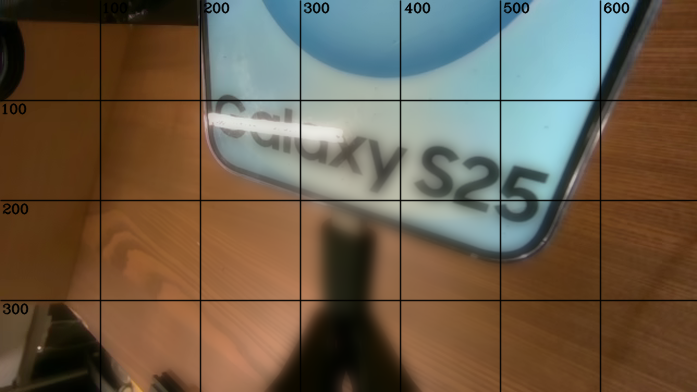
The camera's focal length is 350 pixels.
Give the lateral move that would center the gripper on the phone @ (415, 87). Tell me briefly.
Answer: Best guess: 0.011 meters right.
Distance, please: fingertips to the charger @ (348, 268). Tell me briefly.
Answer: My estimate: 0.021 meters.
